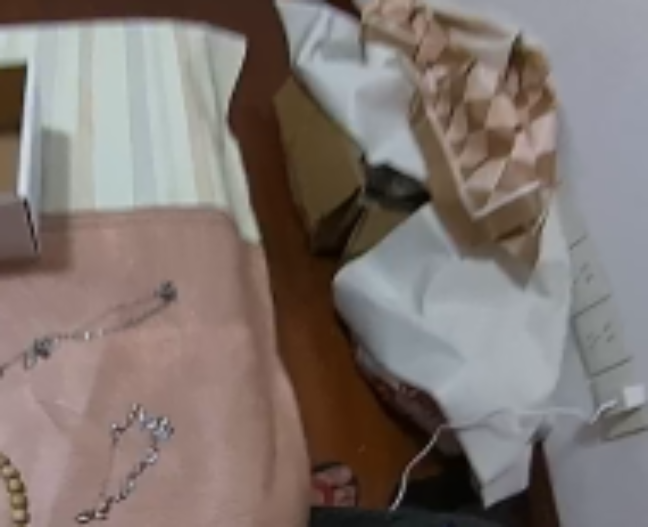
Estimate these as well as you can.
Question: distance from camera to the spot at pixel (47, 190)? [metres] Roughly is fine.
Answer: I'd estimate 0.36m.

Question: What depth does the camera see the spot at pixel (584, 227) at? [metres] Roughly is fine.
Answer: Roughly 0.75m from the viewpoint.

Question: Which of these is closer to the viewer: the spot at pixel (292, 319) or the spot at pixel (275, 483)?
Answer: The spot at pixel (275, 483), by the look of it.

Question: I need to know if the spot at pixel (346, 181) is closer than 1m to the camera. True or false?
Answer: True

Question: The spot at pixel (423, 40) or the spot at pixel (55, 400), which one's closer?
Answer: That's the spot at pixel (55, 400).

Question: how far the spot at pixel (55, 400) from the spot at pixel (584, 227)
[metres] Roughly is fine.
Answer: Close to 0.72m.

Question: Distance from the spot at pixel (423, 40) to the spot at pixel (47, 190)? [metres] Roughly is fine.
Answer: 0.72m

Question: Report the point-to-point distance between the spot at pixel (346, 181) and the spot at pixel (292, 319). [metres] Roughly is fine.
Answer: It comes to 0.23m.

